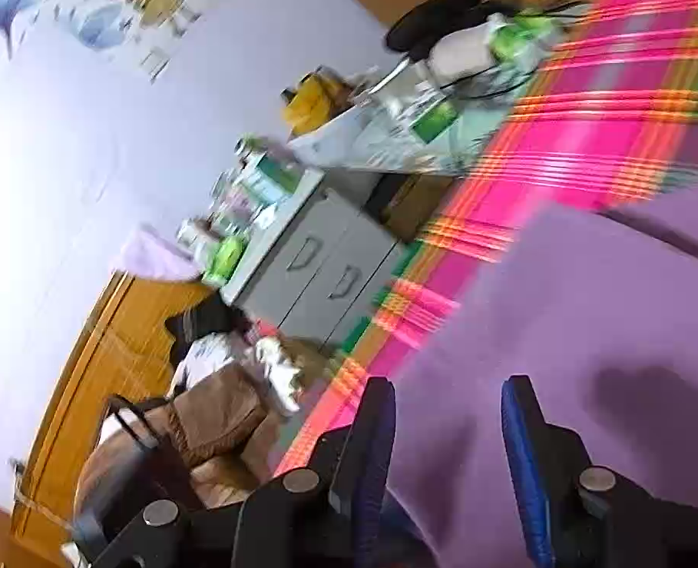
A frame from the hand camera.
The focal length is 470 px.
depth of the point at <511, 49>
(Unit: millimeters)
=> About 653 millimeters.
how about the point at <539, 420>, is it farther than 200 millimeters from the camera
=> No
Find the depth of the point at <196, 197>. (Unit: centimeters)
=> Maybe 152.3 centimeters.
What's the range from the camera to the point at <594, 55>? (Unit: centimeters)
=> About 33.7 centimeters from the camera.
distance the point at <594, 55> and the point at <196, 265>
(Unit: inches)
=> 49.0 inches
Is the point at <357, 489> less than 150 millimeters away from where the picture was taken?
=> Yes
